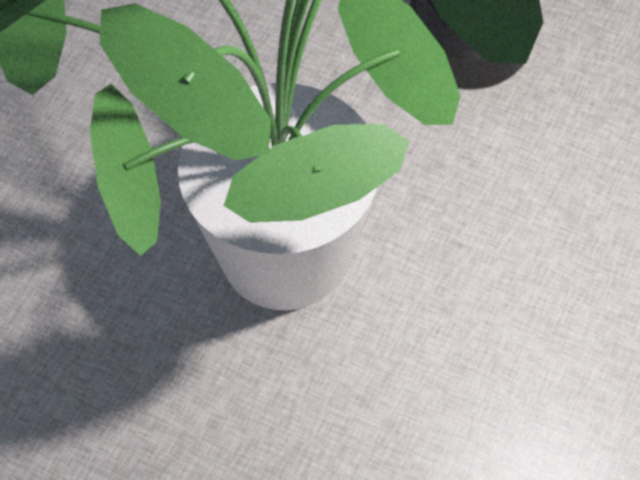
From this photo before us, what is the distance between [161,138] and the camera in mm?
863

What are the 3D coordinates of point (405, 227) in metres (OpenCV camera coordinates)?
(0.049, -0.007, 0.831)

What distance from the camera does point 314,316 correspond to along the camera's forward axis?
80.4 centimetres

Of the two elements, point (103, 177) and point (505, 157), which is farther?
point (505, 157)

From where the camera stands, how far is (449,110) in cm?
69.0

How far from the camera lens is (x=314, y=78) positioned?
0.883 meters

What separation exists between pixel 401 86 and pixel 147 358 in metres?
0.215

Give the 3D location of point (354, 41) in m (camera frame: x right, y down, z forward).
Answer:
(0.017, -0.096, 0.703)

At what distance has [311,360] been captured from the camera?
790 mm

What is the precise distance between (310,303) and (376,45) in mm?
169

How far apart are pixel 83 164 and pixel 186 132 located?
0.939 feet

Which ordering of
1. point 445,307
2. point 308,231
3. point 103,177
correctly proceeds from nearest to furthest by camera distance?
1. point 103,177
2. point 308,231
3. point 445,307

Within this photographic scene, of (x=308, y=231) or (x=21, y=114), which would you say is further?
(x=21, y=114)

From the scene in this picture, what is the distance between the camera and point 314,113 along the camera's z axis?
75.8 cm

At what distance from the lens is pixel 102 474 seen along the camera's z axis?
76.0 cm

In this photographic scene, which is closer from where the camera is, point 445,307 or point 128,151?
point 128,151

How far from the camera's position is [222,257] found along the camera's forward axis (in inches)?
29.79

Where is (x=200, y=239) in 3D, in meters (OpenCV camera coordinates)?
(-0.068, 0.000, 0.829)

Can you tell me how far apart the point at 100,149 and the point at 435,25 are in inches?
10.97

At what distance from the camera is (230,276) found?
0.787 m

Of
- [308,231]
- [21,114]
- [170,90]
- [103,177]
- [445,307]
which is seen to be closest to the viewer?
[170,90]

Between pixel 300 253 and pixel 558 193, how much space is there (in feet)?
0.636

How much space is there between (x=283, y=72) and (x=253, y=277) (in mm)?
139
